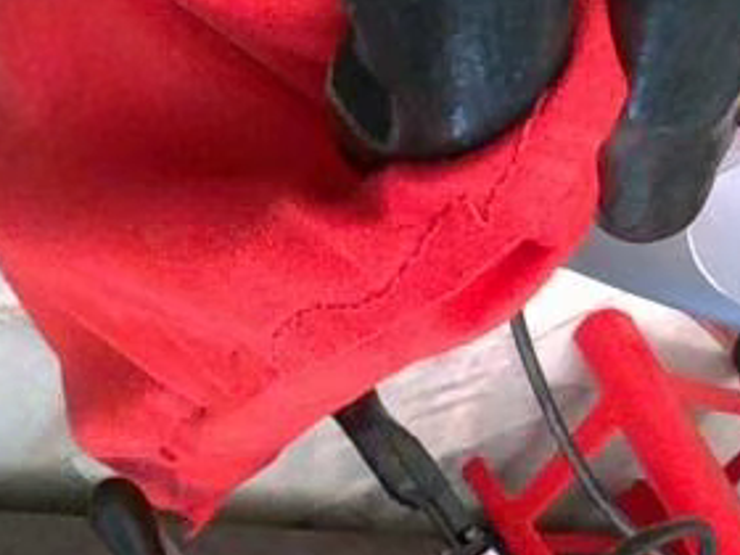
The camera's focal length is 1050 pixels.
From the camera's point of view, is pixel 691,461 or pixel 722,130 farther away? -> pixel 691,461
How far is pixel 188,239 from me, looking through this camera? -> 10.4 centimetres
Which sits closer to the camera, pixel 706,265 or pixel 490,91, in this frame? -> pixel 490,91
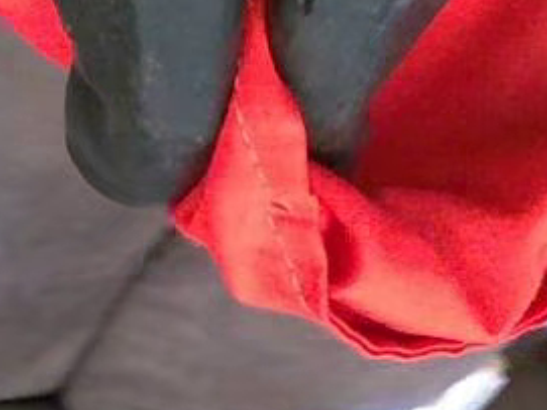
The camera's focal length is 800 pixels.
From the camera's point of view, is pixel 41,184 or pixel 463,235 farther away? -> pixel 41,184
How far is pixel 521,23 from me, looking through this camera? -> 11.5 centimetres
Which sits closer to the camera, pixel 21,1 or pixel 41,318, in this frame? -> pixel 21,1
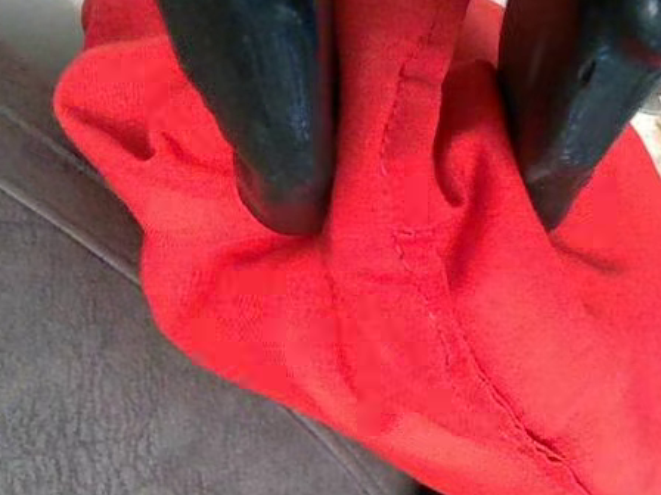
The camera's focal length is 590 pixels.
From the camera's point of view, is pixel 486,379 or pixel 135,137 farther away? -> pixel 135,137
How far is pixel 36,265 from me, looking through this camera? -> 17.9 centimetres
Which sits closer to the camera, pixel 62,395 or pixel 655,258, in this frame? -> pixel 655,258
